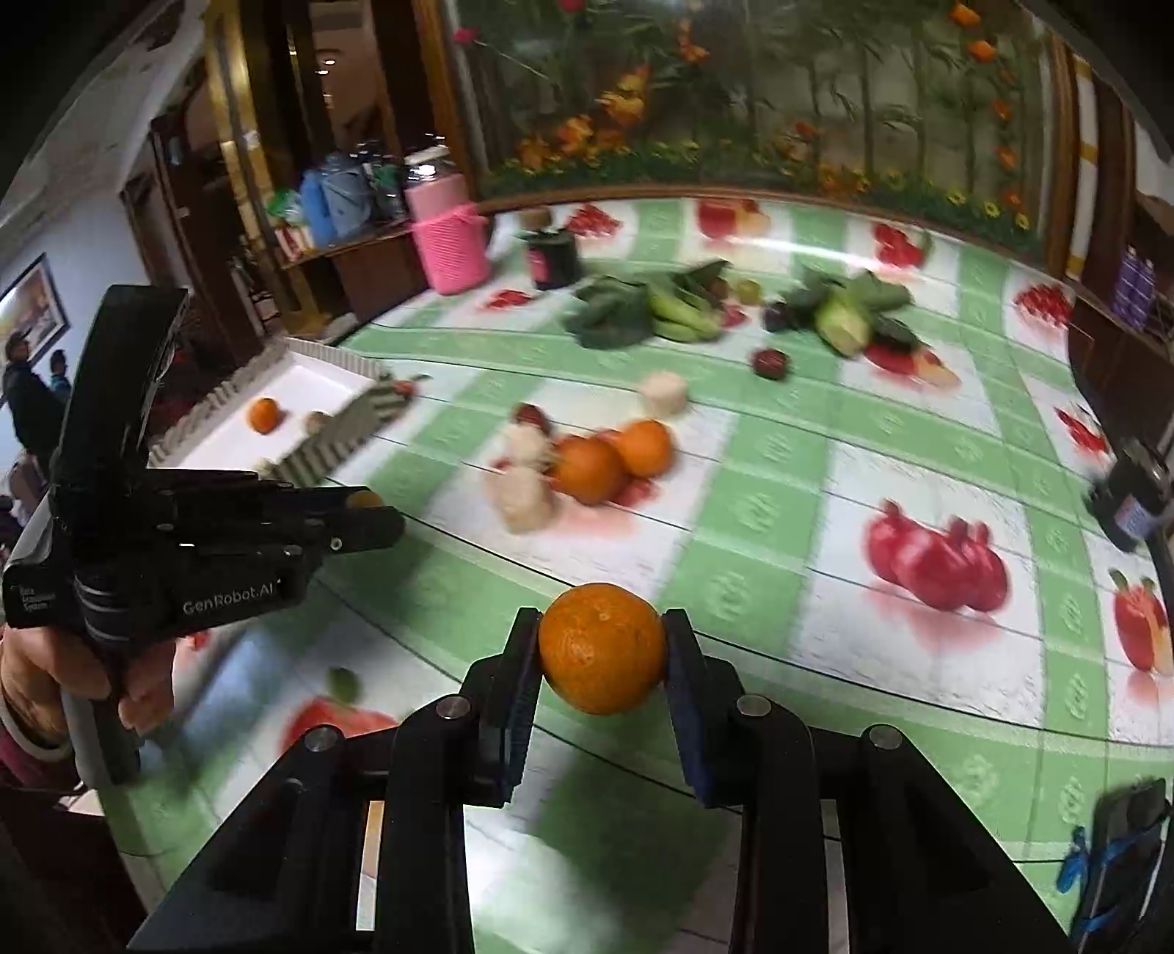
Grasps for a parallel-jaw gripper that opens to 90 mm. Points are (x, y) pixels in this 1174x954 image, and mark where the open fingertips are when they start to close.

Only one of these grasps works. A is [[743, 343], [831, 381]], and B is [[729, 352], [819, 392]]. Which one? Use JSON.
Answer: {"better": "B", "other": "misses"}

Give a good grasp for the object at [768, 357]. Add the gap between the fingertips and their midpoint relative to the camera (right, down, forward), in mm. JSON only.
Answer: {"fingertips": [[748, 388], [792, 360]], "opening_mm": 55, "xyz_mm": [114, -87, 275]}

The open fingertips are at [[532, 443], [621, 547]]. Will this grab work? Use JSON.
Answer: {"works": false, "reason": "blocked"}

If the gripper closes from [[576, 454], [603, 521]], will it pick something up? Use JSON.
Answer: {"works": true}

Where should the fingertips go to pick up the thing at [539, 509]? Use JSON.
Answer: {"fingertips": [[489, 481], [663, 495]]}

